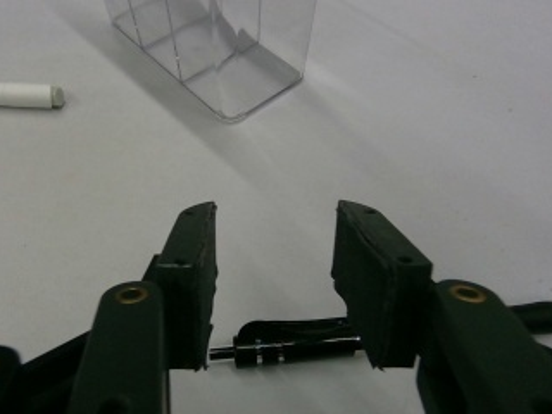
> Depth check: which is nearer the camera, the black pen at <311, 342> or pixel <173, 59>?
The black pen at <311, 342>
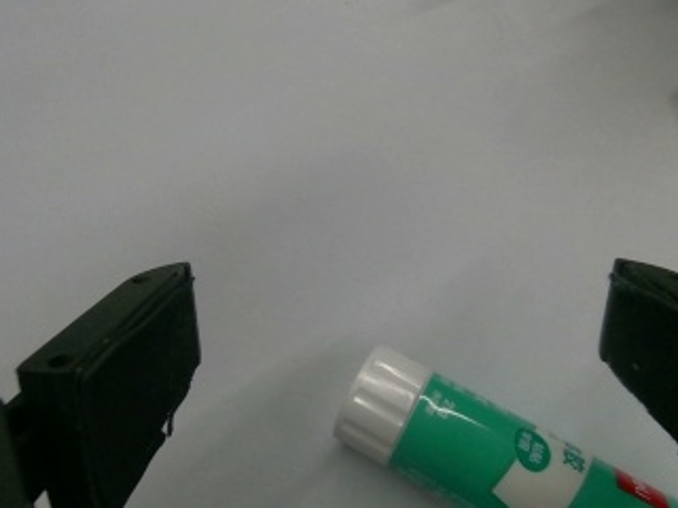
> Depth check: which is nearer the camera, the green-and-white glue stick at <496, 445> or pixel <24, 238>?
The green-and-white glue stick at <496, 445>
